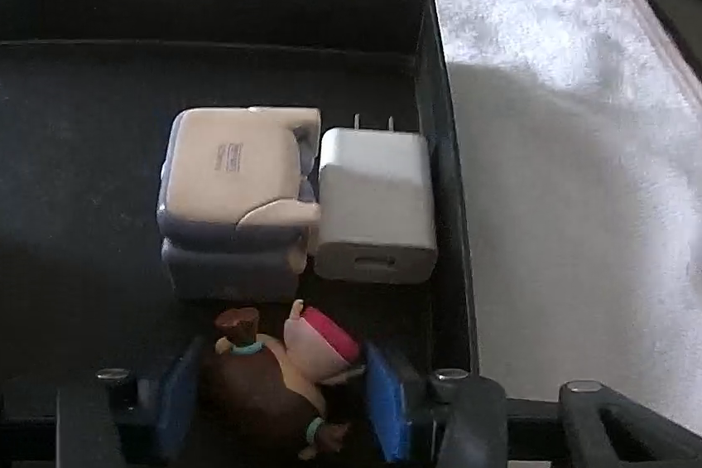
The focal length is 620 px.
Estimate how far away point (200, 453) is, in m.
0.15
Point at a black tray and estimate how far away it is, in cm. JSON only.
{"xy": [17, 148], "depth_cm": 21.5}
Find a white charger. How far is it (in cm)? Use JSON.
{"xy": [378, 202], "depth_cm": 17.4}
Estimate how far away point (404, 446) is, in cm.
9.1
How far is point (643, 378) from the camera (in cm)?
14.7
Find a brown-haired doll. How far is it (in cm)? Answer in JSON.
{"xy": [280, 382], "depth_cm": 12.0}
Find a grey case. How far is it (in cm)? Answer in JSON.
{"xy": [237, 191], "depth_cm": 15.2}
